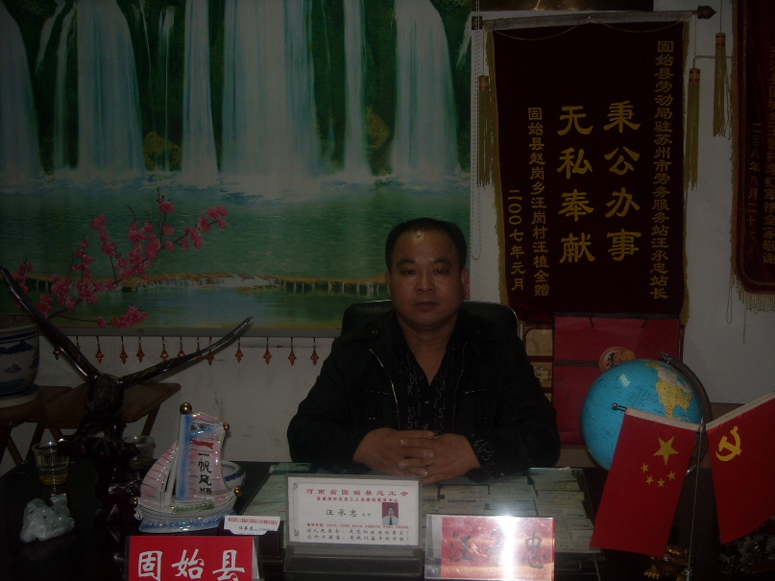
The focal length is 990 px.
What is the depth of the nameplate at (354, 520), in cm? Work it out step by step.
Edge pixels: (286, 525), (421, 525)
Real size ≈ 21.9 cm
Size in pixels = 421 − 286 = 135 px
Distance = focal length × real size ÷ size in pixels = 990 × 21.9 ÷ 135 = 160.6 cm
